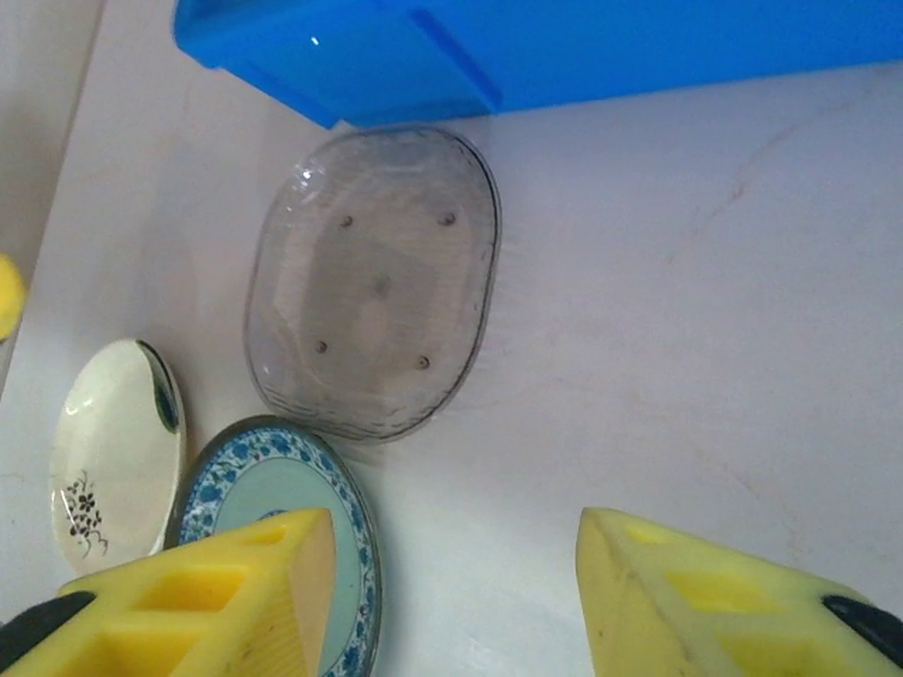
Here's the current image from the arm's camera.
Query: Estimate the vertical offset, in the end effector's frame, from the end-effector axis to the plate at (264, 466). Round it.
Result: The up/down offset of the plate at (264, 466) from the tool axis, in the gripper's own frame, is 11 cm down.
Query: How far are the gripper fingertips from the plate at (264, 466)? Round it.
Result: The gap from the gripper tips to the plate at (264, 466) is around 21 cm.
